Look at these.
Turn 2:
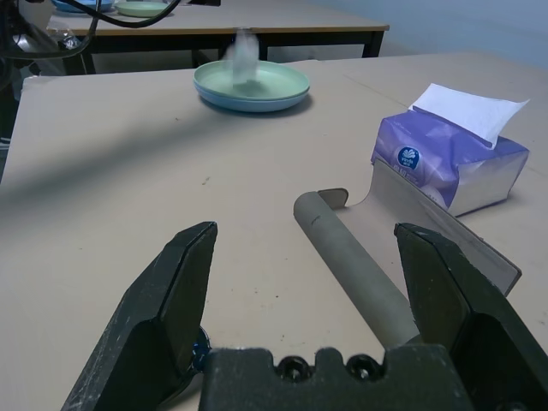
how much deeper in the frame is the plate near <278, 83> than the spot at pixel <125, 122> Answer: 15 cm
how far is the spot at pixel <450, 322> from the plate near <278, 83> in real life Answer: 57 cm
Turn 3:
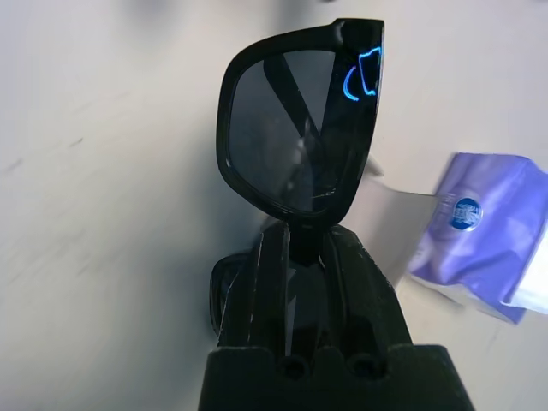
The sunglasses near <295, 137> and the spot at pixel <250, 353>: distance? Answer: 7 cm
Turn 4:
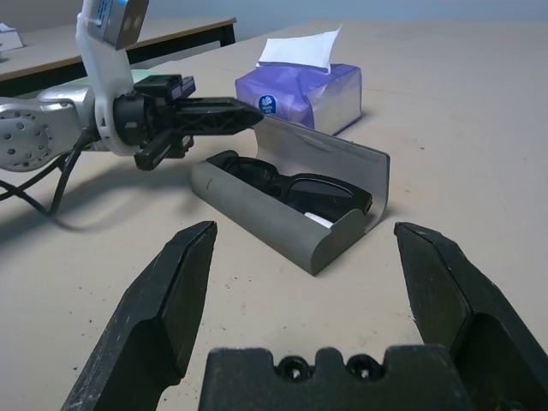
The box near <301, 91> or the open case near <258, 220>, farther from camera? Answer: The box
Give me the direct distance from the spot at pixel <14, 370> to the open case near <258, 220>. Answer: 16 cm
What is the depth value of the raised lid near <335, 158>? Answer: 26 cm
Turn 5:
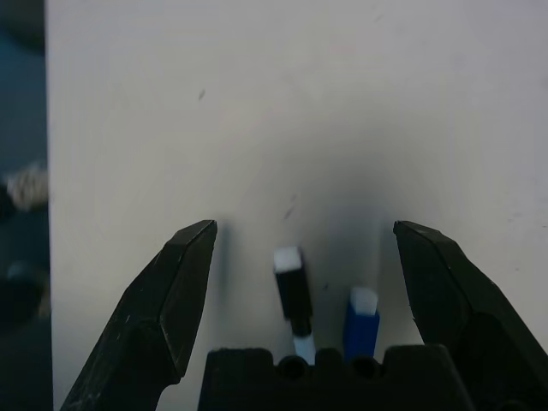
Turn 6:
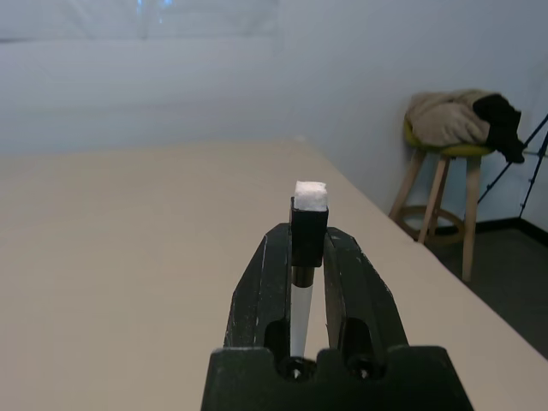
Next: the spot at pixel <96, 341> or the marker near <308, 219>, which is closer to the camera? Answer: The marker near <308, 219>
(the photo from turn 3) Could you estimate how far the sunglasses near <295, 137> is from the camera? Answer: 11 cm
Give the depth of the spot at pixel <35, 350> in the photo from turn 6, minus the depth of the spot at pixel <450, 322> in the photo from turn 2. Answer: 26 cm
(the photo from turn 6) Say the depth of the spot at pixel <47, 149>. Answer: 130 cm
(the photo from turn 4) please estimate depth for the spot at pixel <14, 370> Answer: 18 cm
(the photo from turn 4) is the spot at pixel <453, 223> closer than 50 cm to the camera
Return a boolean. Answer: True
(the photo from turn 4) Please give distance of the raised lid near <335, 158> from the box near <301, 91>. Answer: 12 cm
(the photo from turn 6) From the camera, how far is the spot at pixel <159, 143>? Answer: 138 cm
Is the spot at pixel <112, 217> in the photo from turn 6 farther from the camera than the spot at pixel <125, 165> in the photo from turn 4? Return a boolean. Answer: True
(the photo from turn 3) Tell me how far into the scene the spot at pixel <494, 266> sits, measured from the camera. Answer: 25 cm
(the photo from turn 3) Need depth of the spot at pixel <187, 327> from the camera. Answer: 22 cm
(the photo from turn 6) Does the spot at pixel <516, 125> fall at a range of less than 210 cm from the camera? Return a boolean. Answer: True
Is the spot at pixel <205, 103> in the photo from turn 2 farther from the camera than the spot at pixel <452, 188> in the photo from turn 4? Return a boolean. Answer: True
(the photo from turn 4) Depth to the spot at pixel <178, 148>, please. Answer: 29 cm
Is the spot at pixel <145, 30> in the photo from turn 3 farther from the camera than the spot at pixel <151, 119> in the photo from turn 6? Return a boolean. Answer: False
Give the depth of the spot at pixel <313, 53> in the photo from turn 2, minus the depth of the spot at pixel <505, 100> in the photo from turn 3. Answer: 131 cm
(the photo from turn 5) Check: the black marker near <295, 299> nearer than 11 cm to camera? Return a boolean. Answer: False
